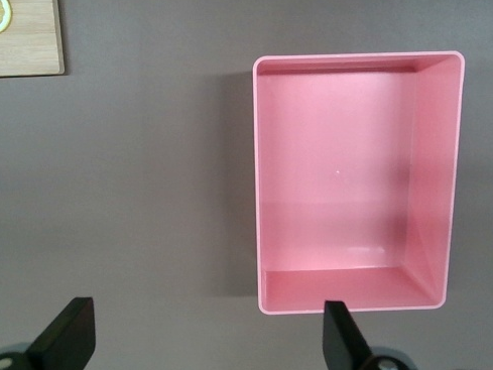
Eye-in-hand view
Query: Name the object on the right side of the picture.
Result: It is a pink rectangular plastic bin.
Query: How far should the end effector advance along its axis to be level with the bin @ (357,303)? Give it in centimetres. A rough figure will do. Digits only.
Result: 33
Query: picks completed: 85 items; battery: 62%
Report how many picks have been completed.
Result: 85 items have been picked.
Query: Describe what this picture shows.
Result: An empty pink rectangular bin sits on a grey surface, with part of a light wooden board in a corner and two black gripper fingers at the bottom edge.
Query: The bin @ (357,303) is on the left or the right of the end effector?
Result: right
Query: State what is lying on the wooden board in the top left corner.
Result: A pale yellow-green curved item, only partly in view, is on the wooden board.
